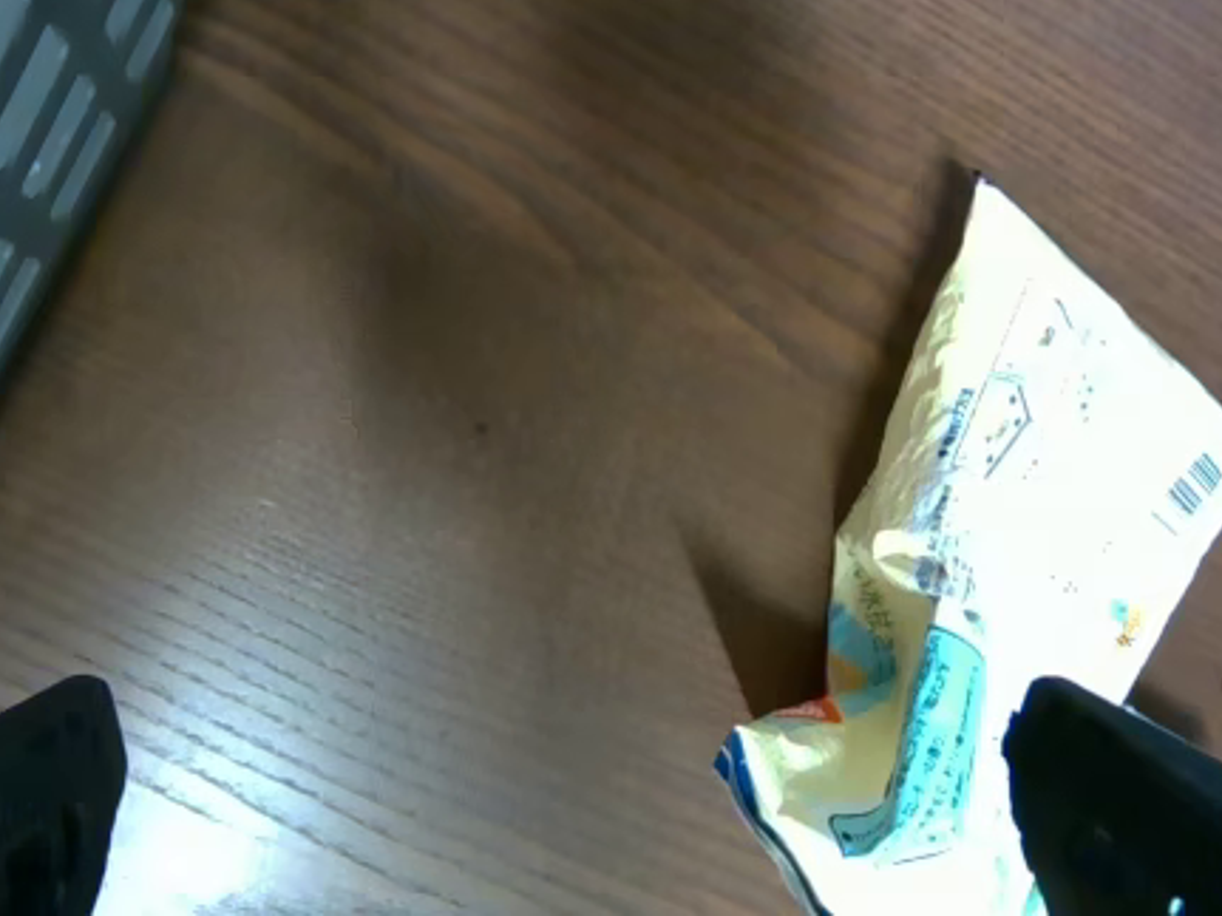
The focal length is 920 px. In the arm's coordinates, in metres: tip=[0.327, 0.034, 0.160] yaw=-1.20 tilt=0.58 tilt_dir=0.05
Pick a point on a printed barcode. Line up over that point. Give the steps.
Printed barcode: at (1195, 489)
Spot straight below the gripper: (434, 578)
Offset right in the picture ≈ 0.215 m
Offset up in the picture ≈ 0.026 m
Picture right, in the arm's axes = (cos(yaw), sin(yaw)) = (cos(-1.20), sin(-1.20)) = (0.362, -0.932)
Picture up, in the arm's axes = (-sin(yaw), cos(yaw)) = (0.932, 0.362)
Move = offset right × picture right + offset up × picture up = 0.215 × (0.362, -0.932) + 0.026 × (0.932, 0.362) = (0.102, -0.191) m
New position = tip + move = (0.327, 0.034) + (0.102, -0.191) = (0.429, -0.157) m
Length of the move = √(0.102² + (-0.191)²) = 0.217 m
Lined up before moving (within 0.02 m)? 0.217 ≥ 0.02, so no
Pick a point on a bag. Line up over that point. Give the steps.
Bag: at (1033, 494)
Spot straight below the gripper: (434, 578)
Offset right in the picture ≈ 0.153 m
Offset up in the picture ≈ 0.024 m
Picture right, in the arm's axes = (cos(yaw), sin(yaw)) = (cos(-1.20), sin(-1.20)) = (0.362, -0.932)
Picture up, in the arm's axes = (-sin(yaw), cos(yaw)) = (0.932, 0.362)
Move = offset right × picture right + offset up × picture up = 0.153 × (0.362, -0.932) + 0.024 × (0.932, 0.362) = (0.078, -0.134) m
New position = tip + move = (0.327, 0.034) + (0.078, -0.134) = (0.405, -0.100) m
Length of the move = √(0.078² + (-0.134)²) = 0.155 m
Lined up before moving (within 0.02 m)? 0.155 ≥ 0.02, so no
